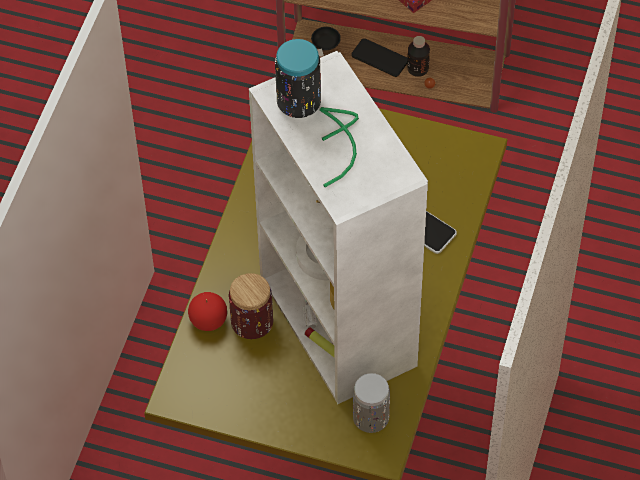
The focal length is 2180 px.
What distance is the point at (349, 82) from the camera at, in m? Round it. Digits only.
3.8

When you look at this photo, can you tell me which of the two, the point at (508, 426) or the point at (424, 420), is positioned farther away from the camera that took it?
point at (424, 420)

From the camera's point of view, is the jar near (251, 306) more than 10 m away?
no

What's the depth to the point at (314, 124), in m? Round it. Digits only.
3.8

